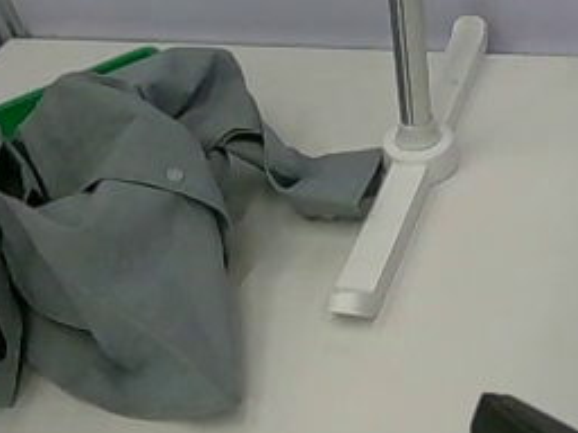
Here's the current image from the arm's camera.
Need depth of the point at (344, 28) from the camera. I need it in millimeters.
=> 920 mm
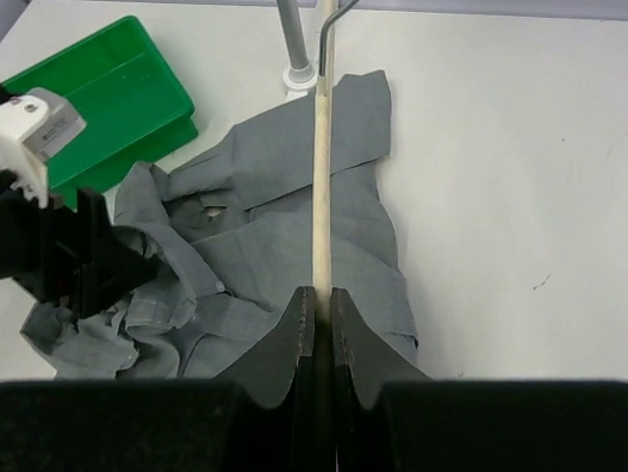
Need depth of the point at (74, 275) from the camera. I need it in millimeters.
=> 365 mm
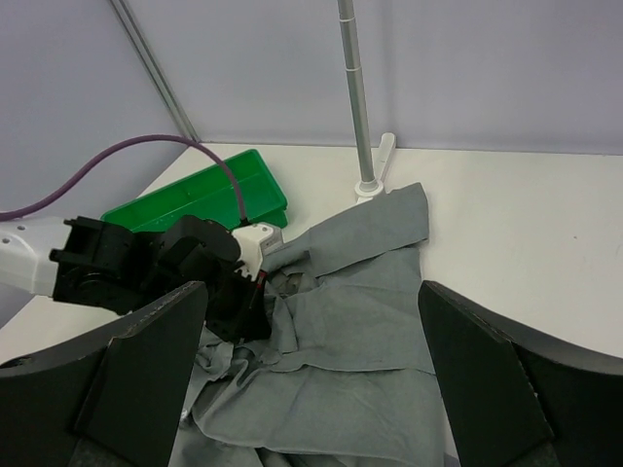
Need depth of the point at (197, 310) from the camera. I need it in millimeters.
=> 139 mm
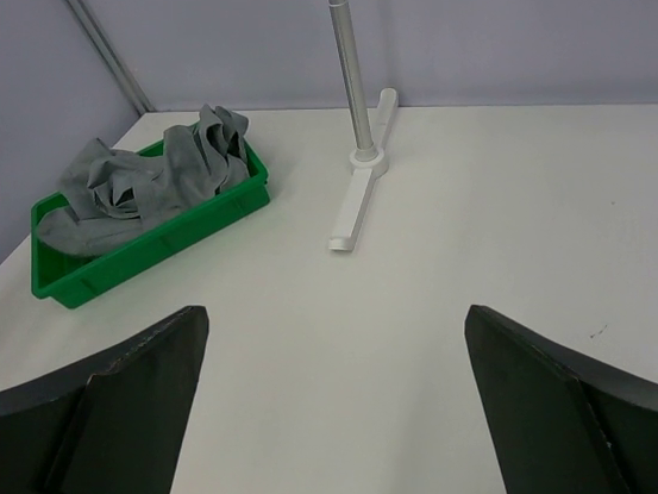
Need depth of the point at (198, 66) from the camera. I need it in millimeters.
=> 954 mm
